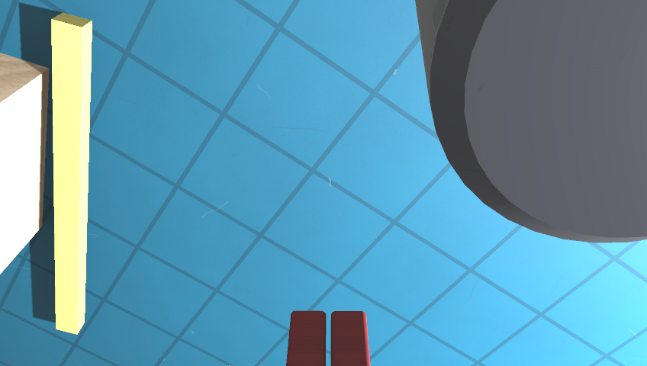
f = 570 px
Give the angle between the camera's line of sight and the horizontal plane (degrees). 58
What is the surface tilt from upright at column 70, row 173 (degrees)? 90
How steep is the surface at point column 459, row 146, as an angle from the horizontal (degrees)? 45
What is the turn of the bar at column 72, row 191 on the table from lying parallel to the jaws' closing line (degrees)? 76
